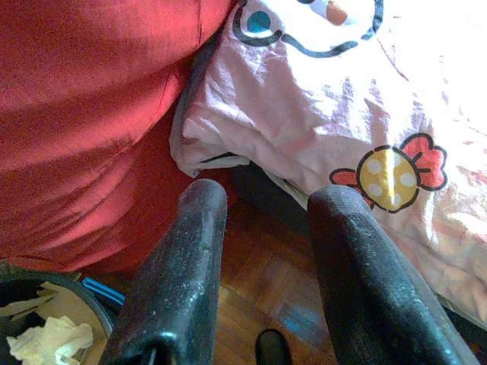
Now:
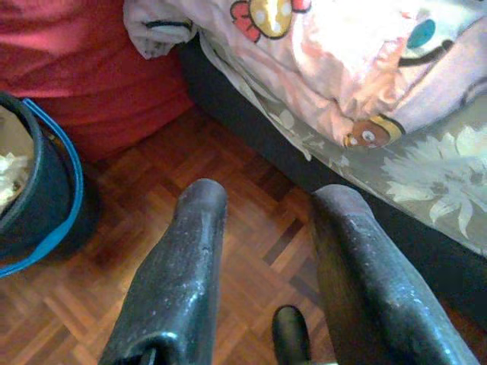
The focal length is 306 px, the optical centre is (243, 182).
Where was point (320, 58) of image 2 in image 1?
[463, 239]
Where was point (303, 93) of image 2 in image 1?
[430, 263]
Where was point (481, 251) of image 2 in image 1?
out of view
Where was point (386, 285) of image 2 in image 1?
on the gripper
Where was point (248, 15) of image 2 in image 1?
[357, 185]
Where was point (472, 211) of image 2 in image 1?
out of view
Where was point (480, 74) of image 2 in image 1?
out of view
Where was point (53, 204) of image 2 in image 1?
out of view
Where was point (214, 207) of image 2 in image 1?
on the gripper
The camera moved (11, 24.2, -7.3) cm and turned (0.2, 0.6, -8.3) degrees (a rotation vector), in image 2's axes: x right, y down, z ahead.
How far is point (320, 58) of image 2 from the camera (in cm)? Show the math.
Match in image 1: (463, 239)
Lens distortion: small
With the camera's turn undone = (463, 239) rotated by (-0.2, -0.6, 8.3) degrees = (448, 270)
Parallax in y = 270 - 58 = 212 px
Pixels from centre = 270 - 182 = 88 px
Depth = (focal length * move down - pixels from centre * move ahead) / parallax = (306 * 24.2 - 88 * (-7.3)) / 212 = (7405.2 - (-642.4)) / 212 = 8047.6 / 212 = 38.0 cm
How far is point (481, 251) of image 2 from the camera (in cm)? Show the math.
Match in image 1: out of view, so can't triangulate
Estimated depth ≈ 41.9 cm
